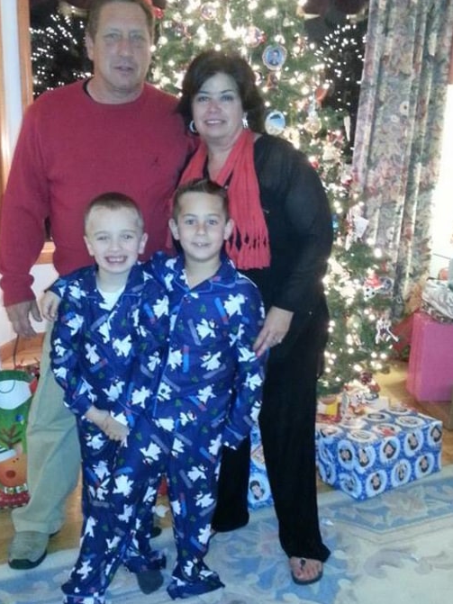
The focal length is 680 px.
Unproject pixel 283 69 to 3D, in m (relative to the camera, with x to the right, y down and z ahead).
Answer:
(0.22, -0.91, 2.65)

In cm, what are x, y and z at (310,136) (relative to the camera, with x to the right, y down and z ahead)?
(34, -68, 277)

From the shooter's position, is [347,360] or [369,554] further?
[347,360]

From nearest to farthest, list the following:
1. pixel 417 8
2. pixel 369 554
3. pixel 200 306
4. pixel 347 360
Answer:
pixel 200 306
pixel 369 554
pixel 347 360
pixel 417 8

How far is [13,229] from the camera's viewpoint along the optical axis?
1.91 metres

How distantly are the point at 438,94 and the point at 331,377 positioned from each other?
2.04m

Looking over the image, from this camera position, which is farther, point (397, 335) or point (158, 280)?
point (397, 335)

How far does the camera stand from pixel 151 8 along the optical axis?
1940 millimetres

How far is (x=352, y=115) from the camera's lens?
4.24m

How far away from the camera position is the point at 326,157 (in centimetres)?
280

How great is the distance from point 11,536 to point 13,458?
0.81 feet

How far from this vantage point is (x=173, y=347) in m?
1.71

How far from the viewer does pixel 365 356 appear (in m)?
3.01

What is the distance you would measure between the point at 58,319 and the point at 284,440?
698 millimetres

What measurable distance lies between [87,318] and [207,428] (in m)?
0.42

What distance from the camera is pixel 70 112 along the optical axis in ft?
5.90

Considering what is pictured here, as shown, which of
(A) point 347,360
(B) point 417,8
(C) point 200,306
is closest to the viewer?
(C) point 200,306

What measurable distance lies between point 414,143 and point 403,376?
141 cm

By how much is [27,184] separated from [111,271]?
429 millimetres

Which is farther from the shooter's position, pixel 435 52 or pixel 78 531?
pixel 435 52

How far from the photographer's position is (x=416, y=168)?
13.3 ft

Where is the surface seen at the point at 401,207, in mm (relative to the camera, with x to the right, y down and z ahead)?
(1035, -563, 4062)

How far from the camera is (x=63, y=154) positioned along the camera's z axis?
179 cm
